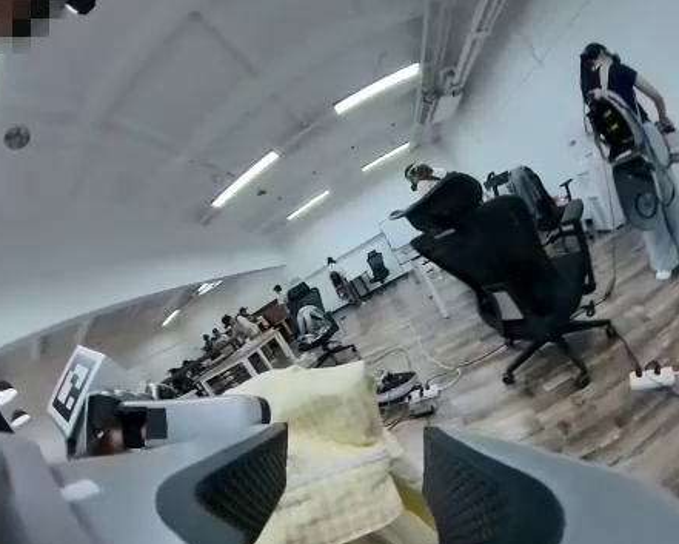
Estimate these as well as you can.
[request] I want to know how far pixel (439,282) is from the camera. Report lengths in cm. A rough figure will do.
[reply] Roughly 381 cm.
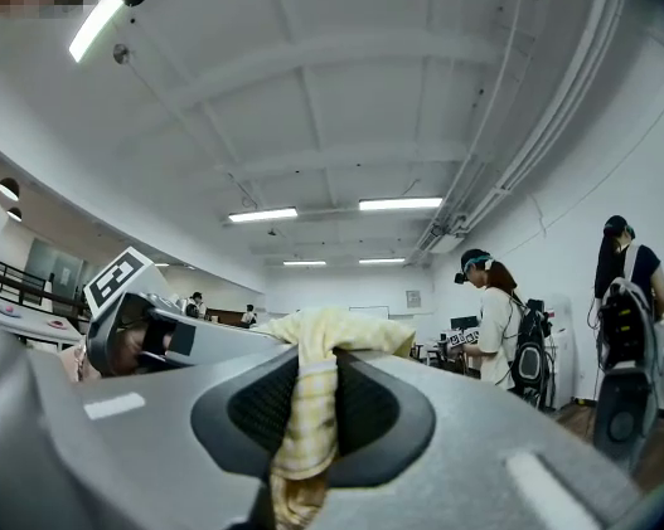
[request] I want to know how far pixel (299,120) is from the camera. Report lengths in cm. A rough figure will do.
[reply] Roughly 218 cm.
